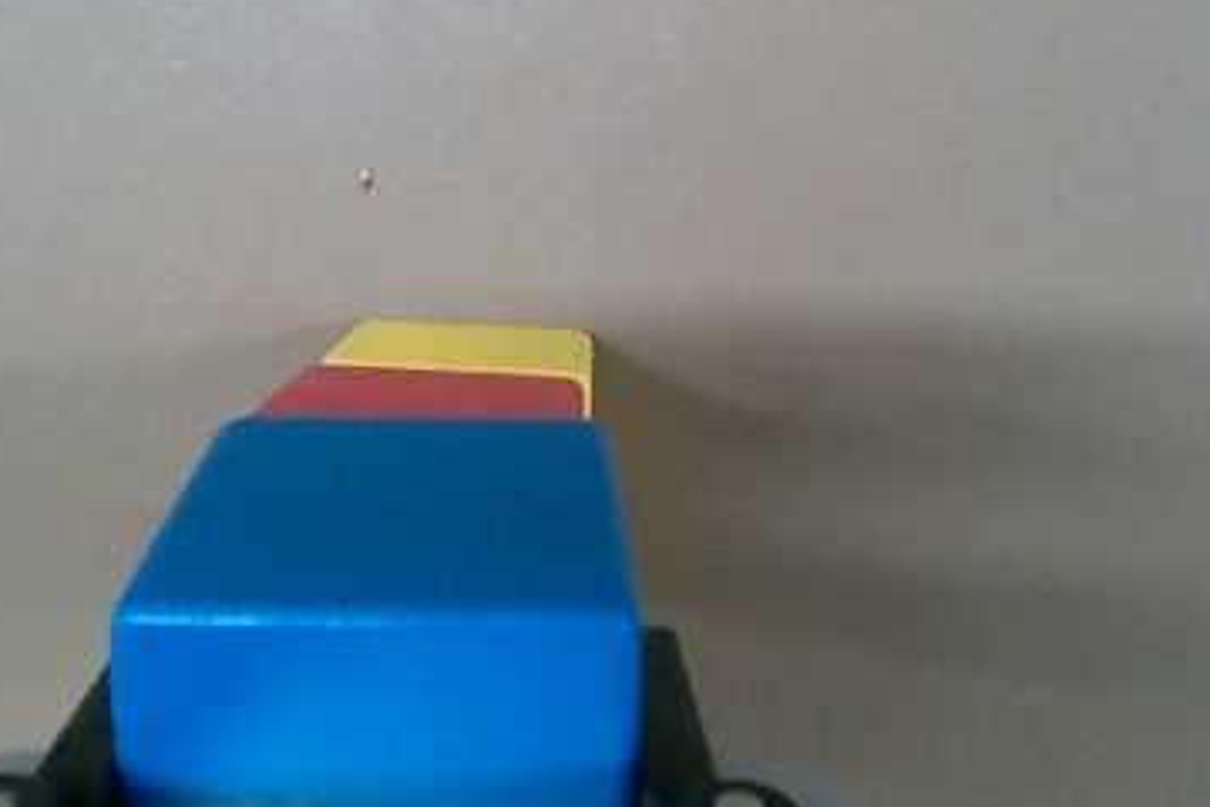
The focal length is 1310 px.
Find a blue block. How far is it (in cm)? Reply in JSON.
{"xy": [378, 677], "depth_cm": 12.5}
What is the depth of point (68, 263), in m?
0.279
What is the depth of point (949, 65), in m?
0.264
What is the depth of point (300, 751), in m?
0.125
